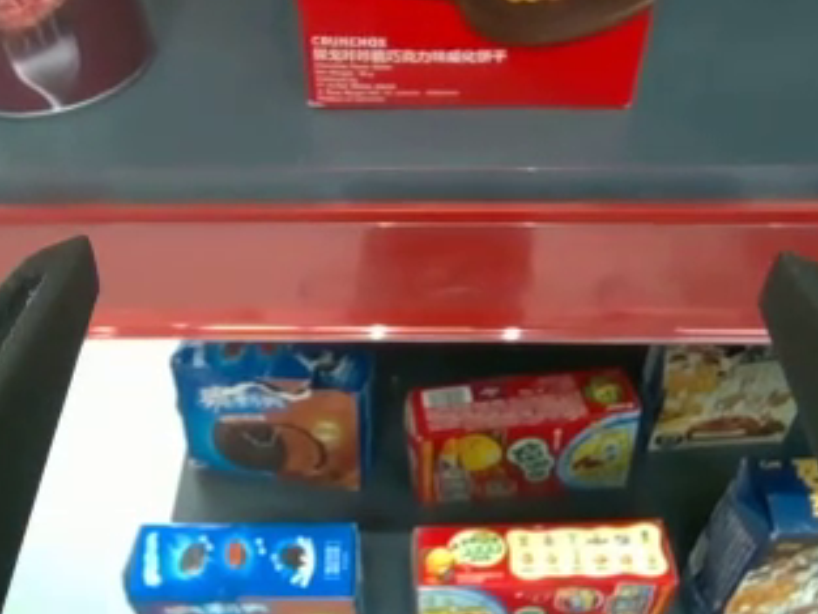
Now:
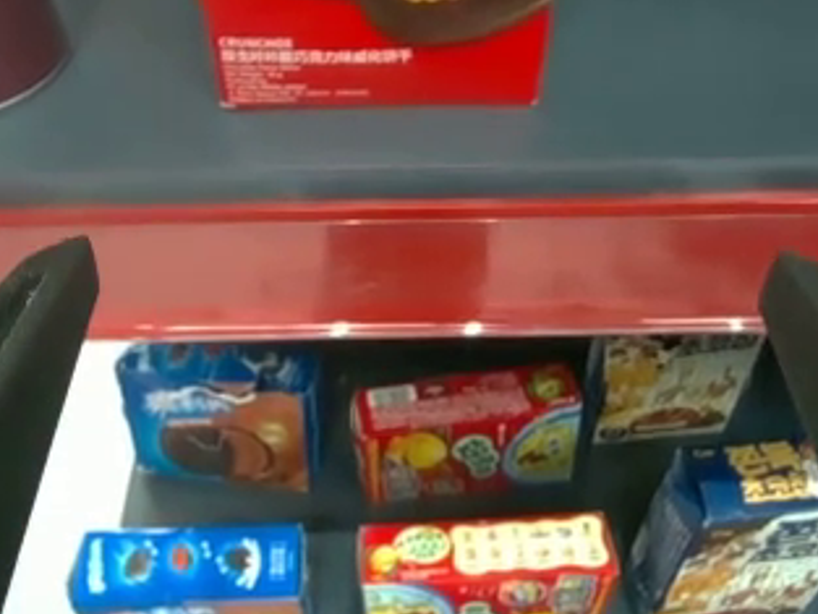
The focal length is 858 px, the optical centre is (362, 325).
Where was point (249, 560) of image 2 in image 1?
[304, 558]
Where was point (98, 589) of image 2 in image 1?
[153, 582]
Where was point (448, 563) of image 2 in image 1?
[503, 567]
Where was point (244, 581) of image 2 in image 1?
[298, 579]
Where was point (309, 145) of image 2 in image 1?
[399, 145]
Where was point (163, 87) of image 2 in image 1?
[249, 85]
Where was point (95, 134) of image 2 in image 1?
[183, 131]
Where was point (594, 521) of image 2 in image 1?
[653, 529]
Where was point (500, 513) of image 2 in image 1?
[555, 518]
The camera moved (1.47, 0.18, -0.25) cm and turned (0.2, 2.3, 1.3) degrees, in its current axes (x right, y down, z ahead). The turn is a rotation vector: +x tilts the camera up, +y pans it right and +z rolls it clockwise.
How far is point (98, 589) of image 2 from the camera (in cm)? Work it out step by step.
In image 1: (153, 582)
Lens distortion: small
Corrected for the turn = (153, 582) rotated by (-0.2, -2.3, -1.3) degrees = (122, 593)
Disparity in x = 122 - 98 = 24 px
Pixels from centre = 122 - 362 = -240 px
Depth = (focal length * move right - pixels from centre * move ahead) / disparity = (858 * 1.47 - (-240) * (-0.25)) / 24 = (1261.26 - 60) / 24 = 1201.26 / 24 = 50.1 cm
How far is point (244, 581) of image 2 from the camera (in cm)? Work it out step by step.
In image 1: (298, 579)
Lens distortion: small
Corrected for the turn = (298, 579) rotated by (-0.2, -2.3, -1.3) degrees = (269, 585)
Disparity in x = 269 - 244 = 25 px
Pixels from centre = 269 - 362 = -93 px
Depth = (focal length * move right - pixels from centre * move ahead) / disparity = (858 * 1.47 - (-93) * (-0.25)) / 25 = (1261.26 - 23.25) / 25 = 1238.01 / 25 = 49.5 cm
